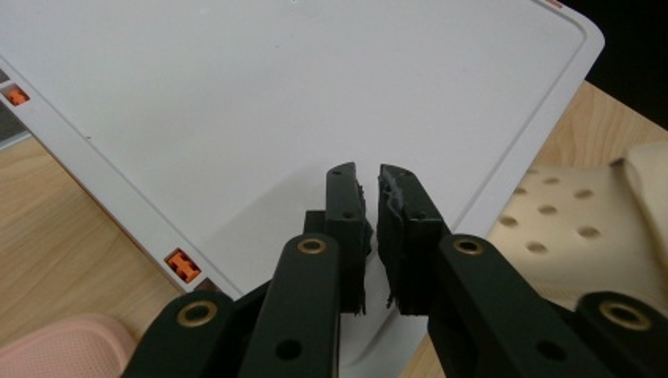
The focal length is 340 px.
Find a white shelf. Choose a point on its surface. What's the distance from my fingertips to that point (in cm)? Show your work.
Where the fingertips would meet: pixel (364, 195), depth ≈ 11.2 cm
White shelf: pixel (237, 101), depth ≈ 12.9 cm
Forward = object depth - fingertip depth = 12.9 - 11.2 = 1.7 cm
Right of the fingertips ≈ -4.6 cm
Down from the fingertips ≈ -3.5 cm
Total distance = sqrt(forward^2 + right^2 + down^2) = sqrt(1.7^2 + (-4.6)^2 + (-3.5)^2) = 6.0 cm
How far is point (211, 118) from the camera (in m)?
0.12
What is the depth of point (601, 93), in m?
0.45
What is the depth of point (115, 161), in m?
0.11
